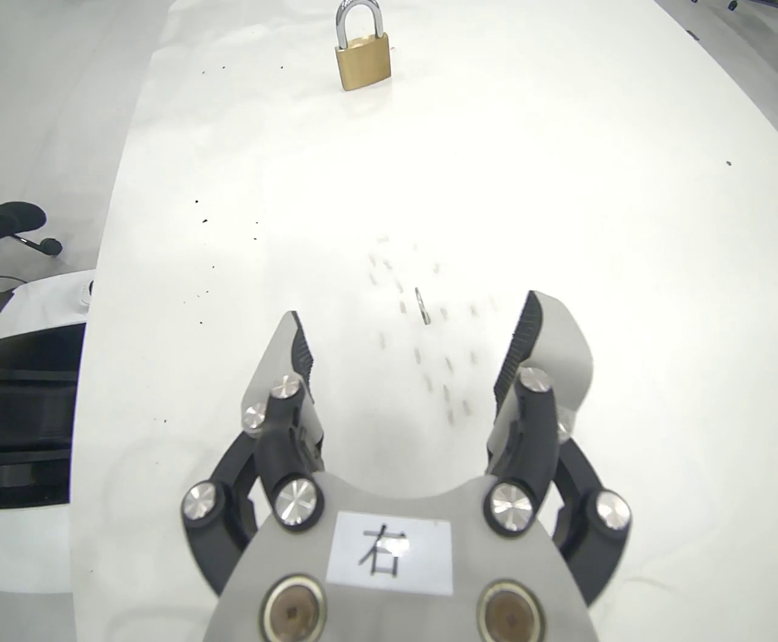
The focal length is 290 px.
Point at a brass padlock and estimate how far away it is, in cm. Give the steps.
Location: (362, 53)
Opposite edges: (337, 46), (388, 41)
Size in the image = √((388 − 337)² + (46 − 41)²) = 51 px
True size ≈ 4.1 cm
Distance = focal length × true size ÷ size in the image = 290 × 4.1 ÷ 51 = 23.3 cm
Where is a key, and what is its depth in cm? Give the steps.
Location: (422, 306)
Opposite edges: (414, 288), (428, 324)
Size in the image = √((428 − 414)² + (324 − 288)²) = 39 px
True size ≈ 2.3 cm
Distance = focal length × true size ÷ size in the image = 290 × 2.3 ÷ 39 = 17.1 cm
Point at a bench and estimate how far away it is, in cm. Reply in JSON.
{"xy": [547, 151], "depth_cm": 20.6}
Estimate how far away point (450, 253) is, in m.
0.181
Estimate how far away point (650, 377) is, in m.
0.148
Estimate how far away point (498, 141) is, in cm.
21.2
